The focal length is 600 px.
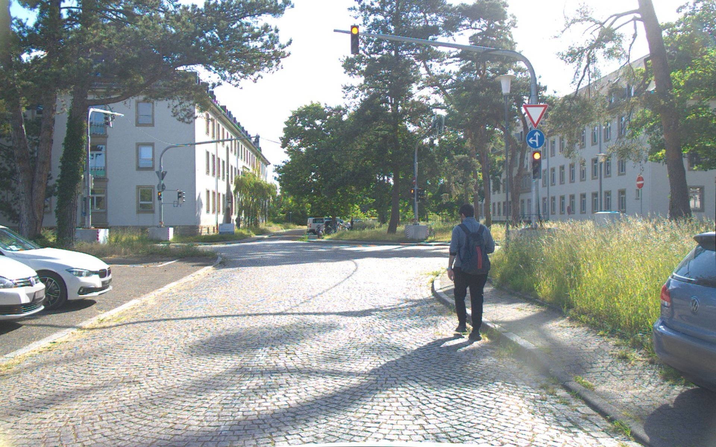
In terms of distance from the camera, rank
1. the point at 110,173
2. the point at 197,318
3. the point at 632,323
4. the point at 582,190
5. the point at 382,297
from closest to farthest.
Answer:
the point at 632,323
the point at 197,318
the point at 382,297
the point at 110,173
the point at 582,190

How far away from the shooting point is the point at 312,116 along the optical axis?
60580mm

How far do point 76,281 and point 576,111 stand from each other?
17.9 metres

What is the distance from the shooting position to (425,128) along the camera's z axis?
135 ft

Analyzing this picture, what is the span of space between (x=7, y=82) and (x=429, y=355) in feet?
57.1

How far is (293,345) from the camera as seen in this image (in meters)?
7.44

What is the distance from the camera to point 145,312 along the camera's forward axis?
10831 mm

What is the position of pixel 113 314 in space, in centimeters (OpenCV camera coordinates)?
(-446, 161, 1073)

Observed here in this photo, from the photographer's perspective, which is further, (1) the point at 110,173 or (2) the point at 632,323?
(1) the point at 110,173

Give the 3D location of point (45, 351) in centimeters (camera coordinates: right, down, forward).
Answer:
(-410, 162, 775)

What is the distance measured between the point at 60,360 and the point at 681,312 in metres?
6.57

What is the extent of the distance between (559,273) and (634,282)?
2.62 m

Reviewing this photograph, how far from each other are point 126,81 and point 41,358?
1775 centimetres

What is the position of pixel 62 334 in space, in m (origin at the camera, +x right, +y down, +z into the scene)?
(-4.35, 1.58, 8.68)

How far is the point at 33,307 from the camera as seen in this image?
8.91 m

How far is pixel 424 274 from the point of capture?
17.8 m

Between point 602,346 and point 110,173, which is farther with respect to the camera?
point 110,173

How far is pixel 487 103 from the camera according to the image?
122 feet

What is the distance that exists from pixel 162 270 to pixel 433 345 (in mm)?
13748

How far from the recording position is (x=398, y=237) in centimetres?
4111

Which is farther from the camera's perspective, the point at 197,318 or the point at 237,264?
the point at 237,264

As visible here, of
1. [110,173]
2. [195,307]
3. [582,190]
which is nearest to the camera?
[195,307]

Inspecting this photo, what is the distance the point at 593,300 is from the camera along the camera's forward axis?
8726mm
